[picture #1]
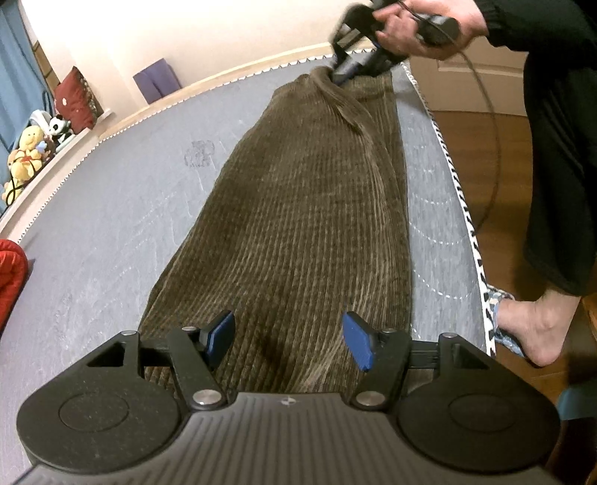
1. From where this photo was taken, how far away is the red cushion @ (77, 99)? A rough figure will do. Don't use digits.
nine hundred ninety-six millimetres
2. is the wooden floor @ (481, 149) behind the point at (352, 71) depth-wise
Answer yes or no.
yes
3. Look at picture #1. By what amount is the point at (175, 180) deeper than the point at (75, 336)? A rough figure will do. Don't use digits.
one hundred sixty-five millimetres
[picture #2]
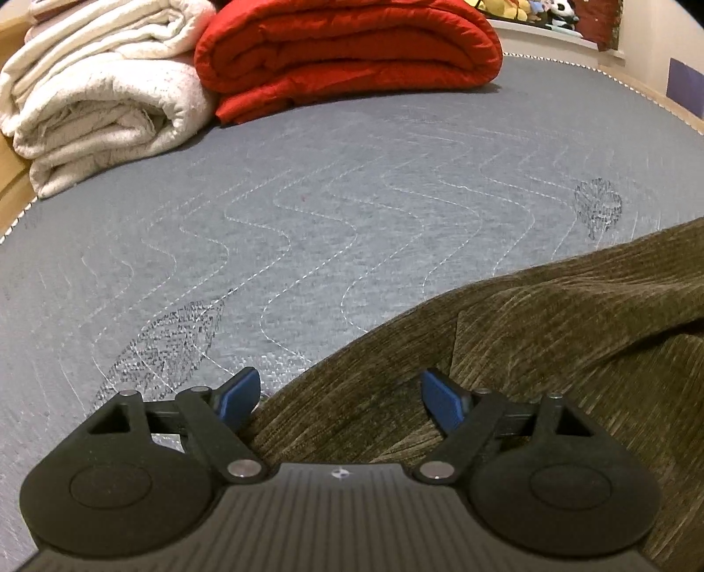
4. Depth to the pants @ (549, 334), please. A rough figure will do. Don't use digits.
one hundred twenty-nine millimetres
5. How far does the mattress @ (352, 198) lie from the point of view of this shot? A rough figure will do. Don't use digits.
three hundred four millimetres
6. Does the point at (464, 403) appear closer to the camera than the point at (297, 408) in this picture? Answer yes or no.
yes
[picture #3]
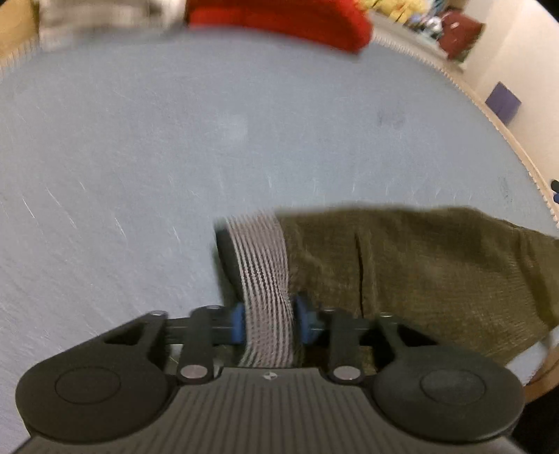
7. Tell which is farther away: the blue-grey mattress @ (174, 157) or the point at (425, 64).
the point at (425, 64)
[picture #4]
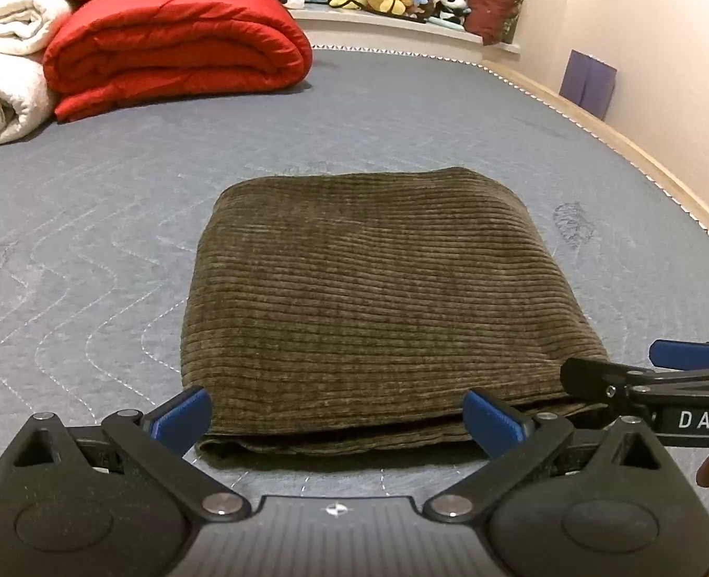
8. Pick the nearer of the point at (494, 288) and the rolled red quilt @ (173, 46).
the point at (494, 288)
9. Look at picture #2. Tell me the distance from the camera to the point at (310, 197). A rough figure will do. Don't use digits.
three hundred fifteen millimetres
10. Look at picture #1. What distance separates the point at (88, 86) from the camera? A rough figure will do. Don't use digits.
one thousand twenty-four millimetres
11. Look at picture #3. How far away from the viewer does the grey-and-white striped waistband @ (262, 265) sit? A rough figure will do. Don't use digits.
one hundred sixty-three millimetres
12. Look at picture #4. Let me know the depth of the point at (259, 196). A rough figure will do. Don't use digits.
three hundred thirty-three millimetres
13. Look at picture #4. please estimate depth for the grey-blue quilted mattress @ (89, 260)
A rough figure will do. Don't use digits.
three hundred thirty-seven millimetres
